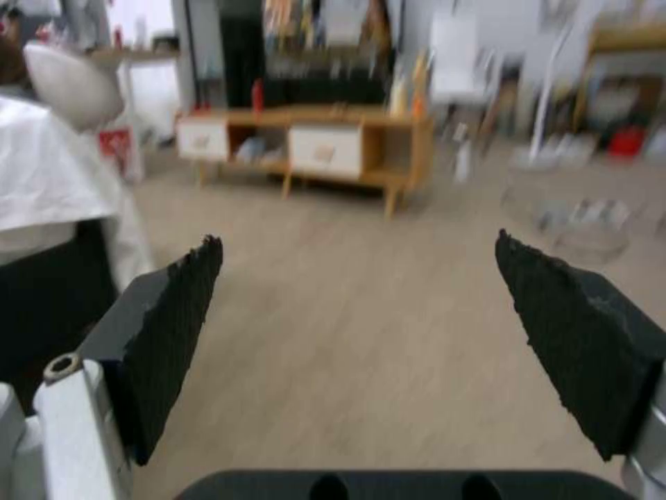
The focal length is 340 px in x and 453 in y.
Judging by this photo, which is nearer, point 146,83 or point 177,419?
point 177,419

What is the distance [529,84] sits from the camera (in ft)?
11.175

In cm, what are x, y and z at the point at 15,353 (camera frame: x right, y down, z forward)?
(-59.3, 14.6, 61.5)

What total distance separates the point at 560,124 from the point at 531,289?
3.427m

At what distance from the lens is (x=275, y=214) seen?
6.047 ft

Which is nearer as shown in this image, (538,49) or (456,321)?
(456,321)

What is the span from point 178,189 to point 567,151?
9.303ft

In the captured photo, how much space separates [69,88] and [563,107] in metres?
3.845

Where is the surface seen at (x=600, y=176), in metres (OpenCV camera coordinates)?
(1.738, -0.356, 2.208)

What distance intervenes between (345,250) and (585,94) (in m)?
2.789

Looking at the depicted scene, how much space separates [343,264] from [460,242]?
0.544 m

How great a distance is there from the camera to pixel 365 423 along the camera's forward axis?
753 mm

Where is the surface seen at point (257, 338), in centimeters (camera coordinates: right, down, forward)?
(-23.3, 19.9, 99.7)

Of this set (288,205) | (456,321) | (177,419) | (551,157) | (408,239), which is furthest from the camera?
(551,157)

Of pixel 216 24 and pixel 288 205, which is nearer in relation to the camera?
pixel 288 205

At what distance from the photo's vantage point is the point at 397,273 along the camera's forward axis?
1.286 meters

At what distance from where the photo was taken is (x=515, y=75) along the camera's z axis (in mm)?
3298

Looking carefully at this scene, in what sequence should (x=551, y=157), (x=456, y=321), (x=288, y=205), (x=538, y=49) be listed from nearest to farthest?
1. (x=456, y=321)
2. (x=288, y=205)
3. (x=551, y=157)
4. (x=538, y=49)

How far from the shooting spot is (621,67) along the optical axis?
9.601 feet

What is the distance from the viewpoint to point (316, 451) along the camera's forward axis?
0.701 meters

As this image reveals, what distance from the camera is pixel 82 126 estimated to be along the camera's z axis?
242.1cm

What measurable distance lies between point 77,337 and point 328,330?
61.6cm

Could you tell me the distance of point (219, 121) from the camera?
79.20 inches
